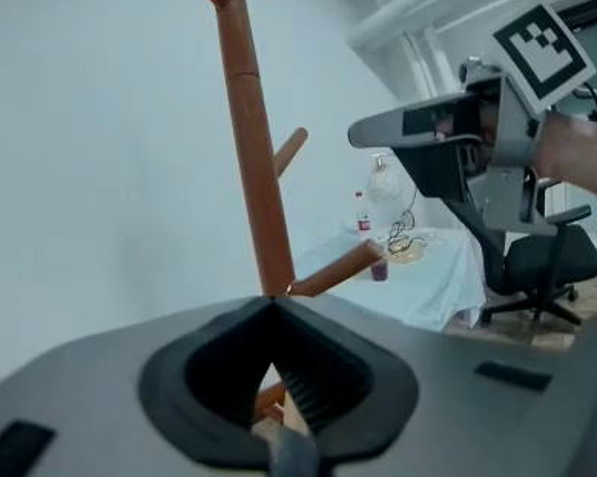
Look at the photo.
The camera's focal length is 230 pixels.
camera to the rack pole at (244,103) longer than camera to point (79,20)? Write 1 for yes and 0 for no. 0
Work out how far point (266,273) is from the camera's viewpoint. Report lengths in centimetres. about 20.5cm
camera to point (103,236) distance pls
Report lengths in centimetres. about 57.9cm
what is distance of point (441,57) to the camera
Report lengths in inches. about 44.1in
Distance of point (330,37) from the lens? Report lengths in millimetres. about 1123mm
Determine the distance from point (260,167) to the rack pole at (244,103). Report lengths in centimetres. about 5.7cm
